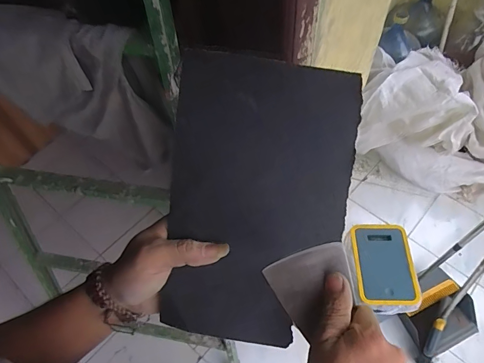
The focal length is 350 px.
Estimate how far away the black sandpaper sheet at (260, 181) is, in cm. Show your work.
Opposite edges: (275, 60), (238, 341)
True size ≈ 22.5 cm
Size in the image = √((275 − 238)² + (341 − 60)²) = 283 px
Distance from the camera = focal length × true size / size in the image = 350 × 22.5 / 283 = 27.8 cm
